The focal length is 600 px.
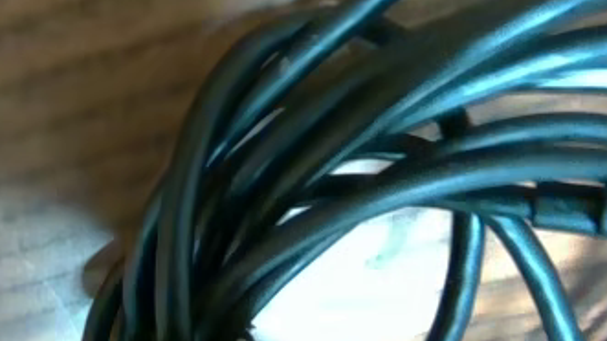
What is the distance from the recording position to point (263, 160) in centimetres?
9.0

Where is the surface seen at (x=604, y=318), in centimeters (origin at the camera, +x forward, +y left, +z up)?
(13.4, -6.0, -3.0)

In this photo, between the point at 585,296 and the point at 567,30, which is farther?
the point at 585,296

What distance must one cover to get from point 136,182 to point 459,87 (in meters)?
0.051

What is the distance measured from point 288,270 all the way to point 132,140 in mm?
32

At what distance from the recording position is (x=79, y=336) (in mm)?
106

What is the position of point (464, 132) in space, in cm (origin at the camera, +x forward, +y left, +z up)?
(9.7, -2.4, 0.6)

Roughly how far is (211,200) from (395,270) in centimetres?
4.1

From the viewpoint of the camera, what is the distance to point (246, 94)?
0.088 m

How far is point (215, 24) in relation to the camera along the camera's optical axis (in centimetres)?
8.6

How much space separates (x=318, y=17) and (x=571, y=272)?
75 mm

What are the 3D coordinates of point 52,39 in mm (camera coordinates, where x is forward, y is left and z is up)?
(81, 36, 19)

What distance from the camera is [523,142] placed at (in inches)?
3.86

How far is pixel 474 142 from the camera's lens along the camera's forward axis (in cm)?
9.6

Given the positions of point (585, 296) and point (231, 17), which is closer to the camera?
point (231, 17)

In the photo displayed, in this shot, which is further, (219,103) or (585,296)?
(585,296)

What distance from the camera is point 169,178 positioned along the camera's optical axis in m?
0.088

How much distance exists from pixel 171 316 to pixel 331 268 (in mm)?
34

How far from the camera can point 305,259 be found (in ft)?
0.313

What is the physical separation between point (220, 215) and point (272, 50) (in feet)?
0.087

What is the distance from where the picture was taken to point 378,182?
93mm
